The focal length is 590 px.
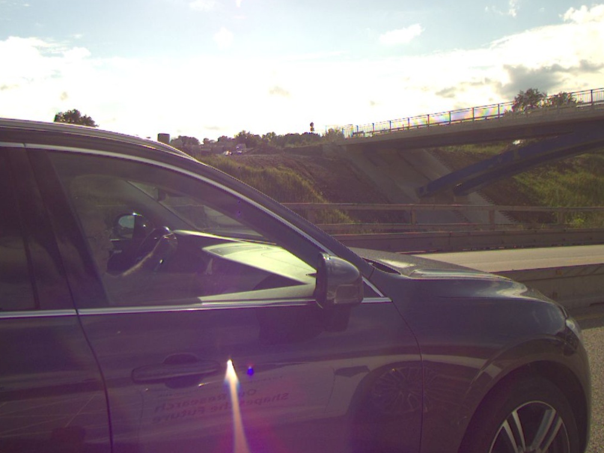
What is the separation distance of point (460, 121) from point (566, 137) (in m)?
8.22

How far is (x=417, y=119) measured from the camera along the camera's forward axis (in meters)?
55.8

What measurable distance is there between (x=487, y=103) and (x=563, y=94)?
21.0ft

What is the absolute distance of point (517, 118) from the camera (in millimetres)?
47021

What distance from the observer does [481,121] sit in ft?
163

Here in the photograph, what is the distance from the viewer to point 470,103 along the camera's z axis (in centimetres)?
5065

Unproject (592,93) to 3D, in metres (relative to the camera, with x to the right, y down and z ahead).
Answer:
(19.68, -8.90, 42.31)

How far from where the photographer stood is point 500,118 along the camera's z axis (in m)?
48.3

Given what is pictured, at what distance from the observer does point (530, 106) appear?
49228 millimetres

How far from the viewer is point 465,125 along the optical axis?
51.2m

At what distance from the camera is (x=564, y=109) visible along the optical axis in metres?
44.0

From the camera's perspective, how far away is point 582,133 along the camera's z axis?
45912mm

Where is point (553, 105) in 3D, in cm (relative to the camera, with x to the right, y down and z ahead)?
(1818, -864, 4484)

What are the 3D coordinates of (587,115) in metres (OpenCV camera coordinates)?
(20.65, -7.95, 45.29)
